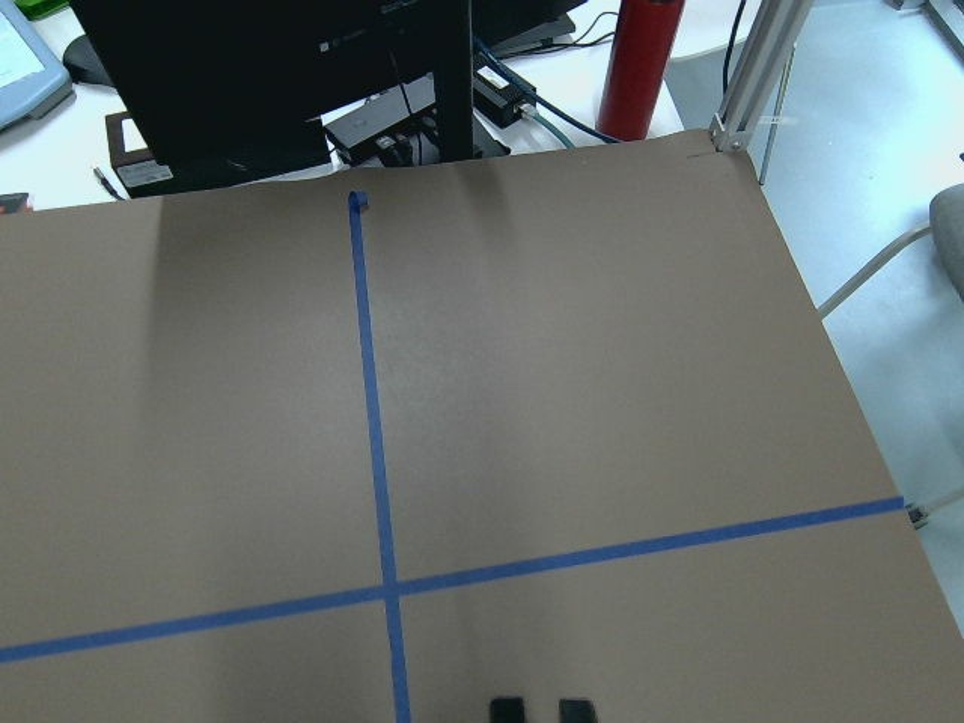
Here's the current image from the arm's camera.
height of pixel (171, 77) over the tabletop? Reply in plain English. Pixel (171, 77) is 4.6 inches above the tabletop.
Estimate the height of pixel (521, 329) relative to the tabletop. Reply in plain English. Relative to the tabletop, the height of pixel (521, 329) is 0.0 inches.
